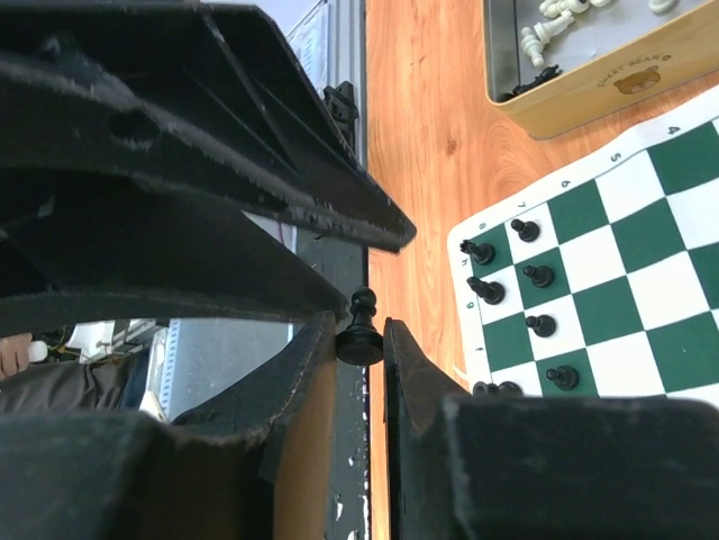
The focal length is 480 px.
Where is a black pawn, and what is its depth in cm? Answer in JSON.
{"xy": [358, 342], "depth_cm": 14.1}
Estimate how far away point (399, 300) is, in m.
0.45
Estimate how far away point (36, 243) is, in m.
0.12
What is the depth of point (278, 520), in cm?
6.4
